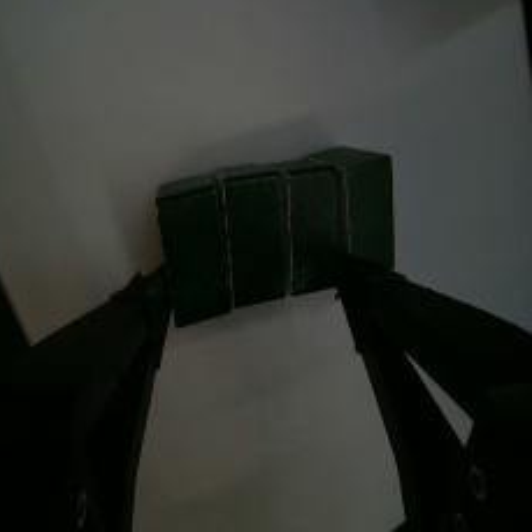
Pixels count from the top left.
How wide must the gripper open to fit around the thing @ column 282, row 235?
Approximately 2.2 cm.
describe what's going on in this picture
a row of dark green blocks sits side by side on a pale surface, with the one on the right set a little out of line. two black gripper fingers reach in from the bottom on either side of the row. the whole scene is dimly lit.
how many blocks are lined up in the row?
four blocks
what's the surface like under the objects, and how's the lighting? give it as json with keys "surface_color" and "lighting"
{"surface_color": "white or pale grey", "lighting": "dim"}
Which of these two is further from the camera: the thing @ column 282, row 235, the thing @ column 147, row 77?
Farther: the thing @ column 147, row 77
